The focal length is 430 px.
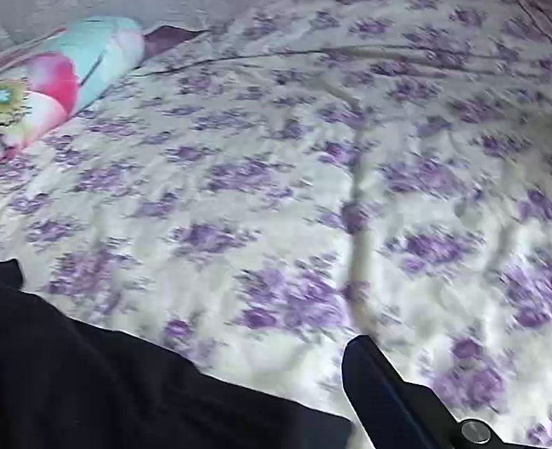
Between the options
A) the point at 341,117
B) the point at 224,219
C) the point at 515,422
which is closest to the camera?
the point at 515,422

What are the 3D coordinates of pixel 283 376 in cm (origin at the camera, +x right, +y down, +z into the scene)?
(0.6, 7.5, 20.6)

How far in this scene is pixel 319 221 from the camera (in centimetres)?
31.1

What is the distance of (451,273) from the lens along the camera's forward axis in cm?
24.8

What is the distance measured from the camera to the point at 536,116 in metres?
0.405

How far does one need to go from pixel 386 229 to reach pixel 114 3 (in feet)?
2.425

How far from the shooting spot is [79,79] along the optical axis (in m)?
0.596

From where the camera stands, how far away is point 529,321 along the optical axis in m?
0.206

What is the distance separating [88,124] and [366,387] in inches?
23.33

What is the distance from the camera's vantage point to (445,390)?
0.610 ft

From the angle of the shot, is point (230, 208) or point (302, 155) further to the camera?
point (302, 155)

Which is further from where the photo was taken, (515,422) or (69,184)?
(69,184)

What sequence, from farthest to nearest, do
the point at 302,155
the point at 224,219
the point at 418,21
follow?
the point at 418,21, the point at 302,155, the point at 224,219

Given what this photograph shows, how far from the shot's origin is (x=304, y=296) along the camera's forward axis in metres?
0.251

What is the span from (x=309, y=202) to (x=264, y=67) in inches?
13.95

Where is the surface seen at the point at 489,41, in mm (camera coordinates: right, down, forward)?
(314, -245, 517)

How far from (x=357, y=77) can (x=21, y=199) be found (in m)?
0.427

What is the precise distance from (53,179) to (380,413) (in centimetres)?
45.5

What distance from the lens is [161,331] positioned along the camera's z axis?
236 mm

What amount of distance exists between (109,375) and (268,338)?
0.085m

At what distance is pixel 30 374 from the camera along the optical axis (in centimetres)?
19.3

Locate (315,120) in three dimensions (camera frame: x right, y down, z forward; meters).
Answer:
(0.045, -0.110, 0.460)

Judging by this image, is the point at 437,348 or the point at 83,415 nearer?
the point at 83,415
